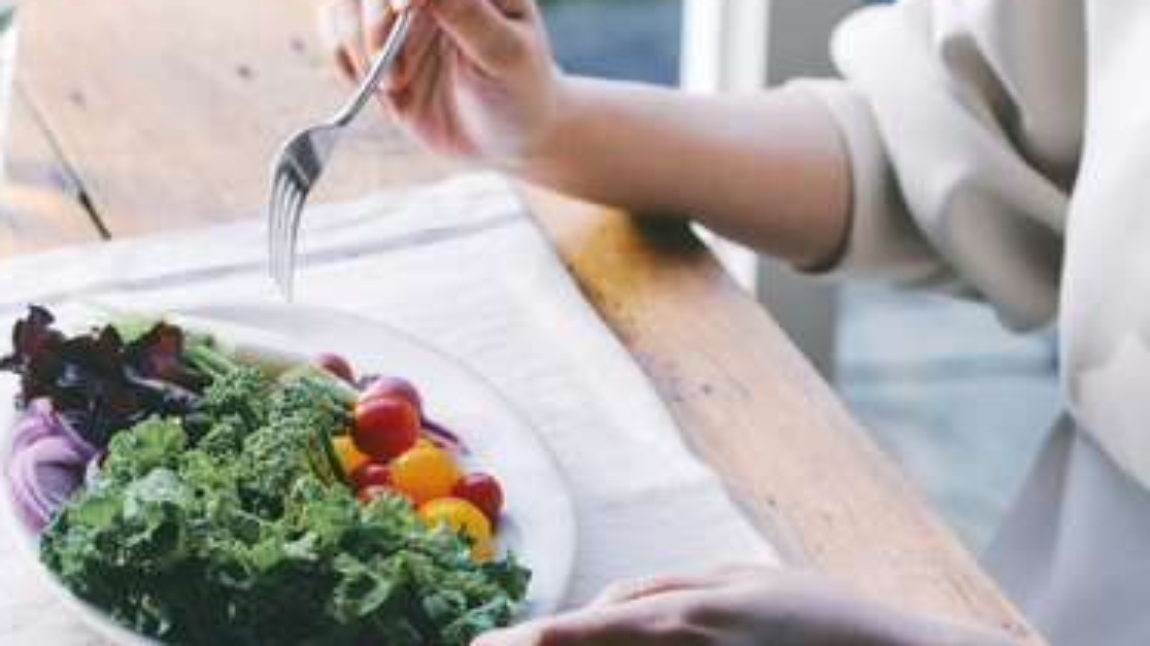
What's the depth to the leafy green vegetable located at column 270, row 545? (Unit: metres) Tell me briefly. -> About 1.10 meters.
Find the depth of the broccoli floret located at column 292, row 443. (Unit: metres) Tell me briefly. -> The broccoli floret located at column 292, row 443 sits about 1.19 meters away.
